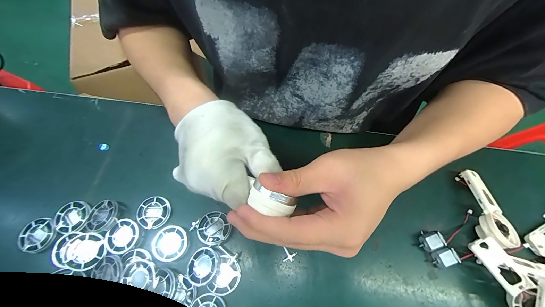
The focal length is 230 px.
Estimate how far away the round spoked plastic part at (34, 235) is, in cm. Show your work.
Opposite edges: (18, 235), (56, 235)
True span ≈ 4.6 cm
Span in the image = 56 − 18 = 38 px
Distance from the camera = focal length × true span ÷ span in the image = 230 × 4.6 ÷ 38 = 27.8 cm
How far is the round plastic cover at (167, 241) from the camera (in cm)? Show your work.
Opposite edges: (169, 225), (169, 262)
True span ≈ 4.3 cm
Span in the image = 262 − 225 = 37 px
Distance from the camera = focal length × true span ÷ span in the image = 230 × 4.3 ÷ 37 = 26.7 cm
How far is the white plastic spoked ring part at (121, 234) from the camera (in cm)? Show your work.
Opposite edges: (121, 218), (121, 254)
True span ≈ 4.2 cm
Span in the image = 254 − 218 = 36 px
Distance from the camera = focal length × true span ÷ span in the image = 230 × 4.2 ÷ 36 = 26.8 cm
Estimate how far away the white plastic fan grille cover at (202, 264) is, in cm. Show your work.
Opposite edges: (202, 247), (202, 286)
True span ≈ 4.3 cm
Span in the image = 286 − 247 = 39 px
Distance from the camera = focal length × true span ÷ span in the image = 230 × 4.3 ÷ 39 = 25.4 cm
